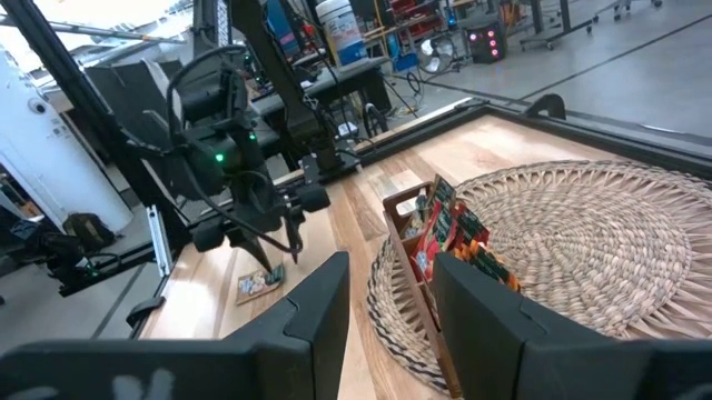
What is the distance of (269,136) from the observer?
44.57 inches

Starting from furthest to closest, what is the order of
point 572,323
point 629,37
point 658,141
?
point 629,37 → point 658,141 → point 572,323

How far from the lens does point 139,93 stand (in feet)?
11.326

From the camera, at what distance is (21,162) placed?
333.6 centimetres

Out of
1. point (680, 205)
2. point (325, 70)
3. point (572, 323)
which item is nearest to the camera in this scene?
point (572, 323)

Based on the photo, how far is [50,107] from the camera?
3.468m

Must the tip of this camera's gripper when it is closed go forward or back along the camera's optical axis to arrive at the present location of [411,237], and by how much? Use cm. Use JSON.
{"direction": "forward", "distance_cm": 29.0}

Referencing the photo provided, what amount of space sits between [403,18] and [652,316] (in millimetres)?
5478

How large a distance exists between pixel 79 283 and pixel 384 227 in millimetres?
693

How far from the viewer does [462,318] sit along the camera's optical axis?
0.084 m

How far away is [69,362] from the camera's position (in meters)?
0.036

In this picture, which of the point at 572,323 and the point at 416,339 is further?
the point at 416,339

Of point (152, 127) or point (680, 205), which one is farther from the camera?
point (152, 127)

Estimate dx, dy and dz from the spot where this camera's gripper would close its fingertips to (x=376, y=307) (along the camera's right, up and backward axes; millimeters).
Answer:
(11, -96, -284)

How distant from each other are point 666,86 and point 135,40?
535.1 centimetres

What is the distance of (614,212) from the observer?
38.2cm

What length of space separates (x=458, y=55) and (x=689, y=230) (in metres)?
5.297

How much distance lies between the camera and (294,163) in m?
1.176

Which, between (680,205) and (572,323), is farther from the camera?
(680,205)

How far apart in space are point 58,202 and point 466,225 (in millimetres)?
4380

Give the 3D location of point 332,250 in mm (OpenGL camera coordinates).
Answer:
(-37, -72, -539)

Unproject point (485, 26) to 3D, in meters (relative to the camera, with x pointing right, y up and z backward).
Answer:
(1.592, 2.178, -4.430)

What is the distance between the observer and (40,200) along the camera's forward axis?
11.252ft

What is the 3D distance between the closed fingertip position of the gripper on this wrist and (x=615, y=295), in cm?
28.7

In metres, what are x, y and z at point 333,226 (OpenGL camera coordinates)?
(-0.039, -0.040, -0.605)

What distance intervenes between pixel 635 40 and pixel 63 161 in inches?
223.91

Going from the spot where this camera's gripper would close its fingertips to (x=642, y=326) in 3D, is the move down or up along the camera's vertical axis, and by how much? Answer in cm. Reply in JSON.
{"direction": "down", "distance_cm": 7.6}
